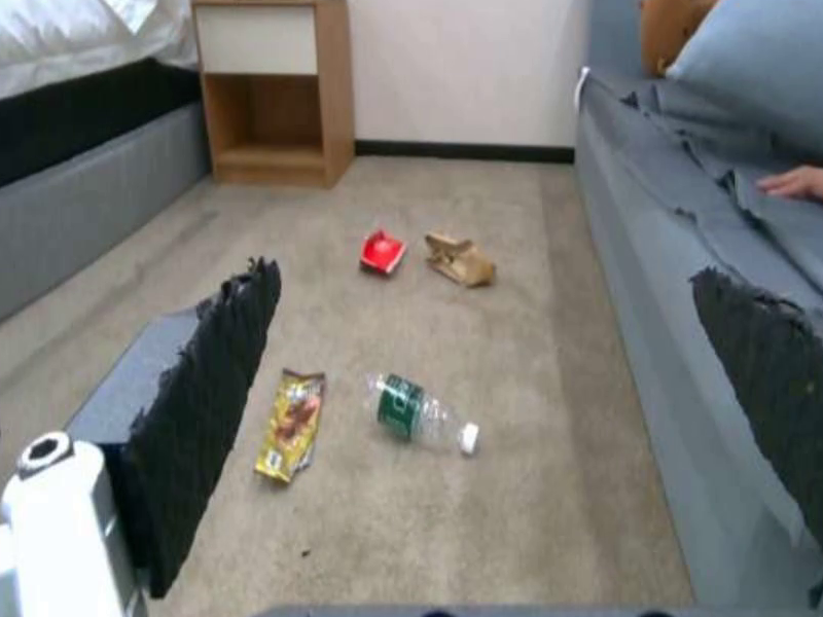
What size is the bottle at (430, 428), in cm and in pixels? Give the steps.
Actual span ≈ 21.2 cm
Edges: (367, 385), (471, 456)
Apparent span = √((471 - 367)² + (456 - 385)²) = 126 px
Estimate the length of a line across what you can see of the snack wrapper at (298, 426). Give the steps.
Actual span ≈ 8.2 cm
Edges: (269, 419), (317, 432)
Apparent span = √((317 - 269)² + (432 - 419)²) = 50 px
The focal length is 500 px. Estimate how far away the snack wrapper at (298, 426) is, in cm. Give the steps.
Depth = focal length × actual span / apparent span = 500 × 8.2 / 50 = 82.0 cm
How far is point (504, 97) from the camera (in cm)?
178.4
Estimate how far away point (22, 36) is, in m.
0.996
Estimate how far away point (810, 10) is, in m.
0.635
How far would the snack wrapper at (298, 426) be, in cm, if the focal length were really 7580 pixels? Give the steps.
Depth = focal length × actual span / apparent span = 7580 × 8.2 / 50 = 1243.1 cm
